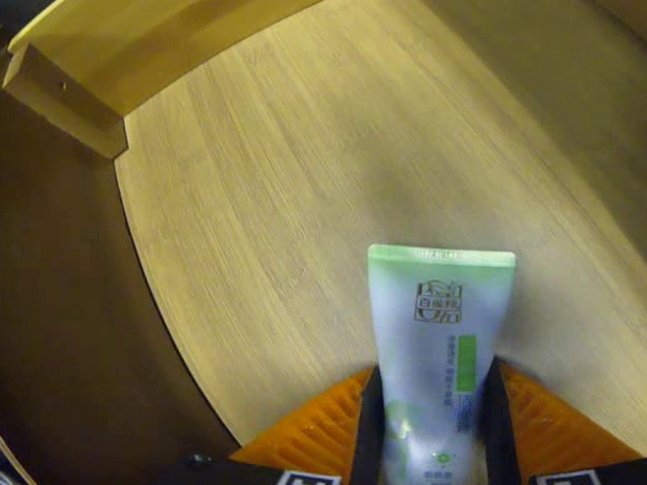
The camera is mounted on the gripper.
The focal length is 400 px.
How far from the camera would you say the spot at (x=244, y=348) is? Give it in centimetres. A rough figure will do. Roughly 17 cm.
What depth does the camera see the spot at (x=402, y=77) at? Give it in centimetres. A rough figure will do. The depth is 18 cm.
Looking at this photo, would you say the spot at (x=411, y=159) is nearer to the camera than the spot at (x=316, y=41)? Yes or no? yes
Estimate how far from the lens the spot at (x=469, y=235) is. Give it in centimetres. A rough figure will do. Somewhere near 15 cm.
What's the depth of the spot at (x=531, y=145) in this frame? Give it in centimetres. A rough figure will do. Close to 15 cm.
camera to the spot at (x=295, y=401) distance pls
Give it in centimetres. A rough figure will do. 16 cm, roughly.
